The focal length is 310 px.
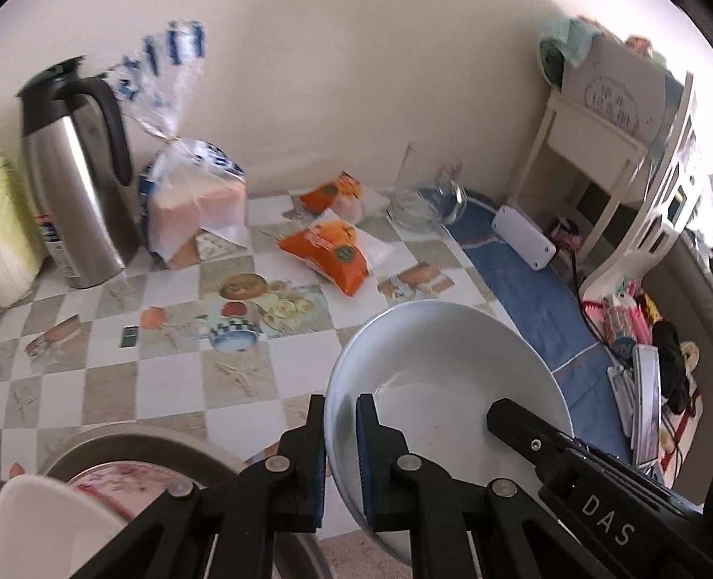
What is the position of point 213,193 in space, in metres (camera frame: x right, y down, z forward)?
(-0.141, -0.100, 0.281)

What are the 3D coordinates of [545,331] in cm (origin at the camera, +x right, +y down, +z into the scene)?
(25.5, 4.9, 35.9)

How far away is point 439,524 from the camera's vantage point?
0.052 metres

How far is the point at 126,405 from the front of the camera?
20.7 cm

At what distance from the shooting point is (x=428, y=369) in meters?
0.150

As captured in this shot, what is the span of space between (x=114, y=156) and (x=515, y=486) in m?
0.362

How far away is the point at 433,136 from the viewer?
1.598ft

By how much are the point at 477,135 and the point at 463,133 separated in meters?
0.036

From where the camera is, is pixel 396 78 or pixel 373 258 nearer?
pixel 373 258

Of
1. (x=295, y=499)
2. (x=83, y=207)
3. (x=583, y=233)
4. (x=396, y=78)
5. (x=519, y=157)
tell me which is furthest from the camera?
(x=583, y=233)

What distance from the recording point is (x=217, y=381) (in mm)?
245

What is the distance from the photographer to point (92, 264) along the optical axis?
0.272m

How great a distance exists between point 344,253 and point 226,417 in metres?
0.202

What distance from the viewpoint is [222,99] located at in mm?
331

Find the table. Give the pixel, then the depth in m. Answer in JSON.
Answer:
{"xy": [176, 381], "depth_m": 0.236}

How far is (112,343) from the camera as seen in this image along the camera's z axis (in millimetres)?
242

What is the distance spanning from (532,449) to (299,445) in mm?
100

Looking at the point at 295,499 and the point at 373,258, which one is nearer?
the point at 295,499
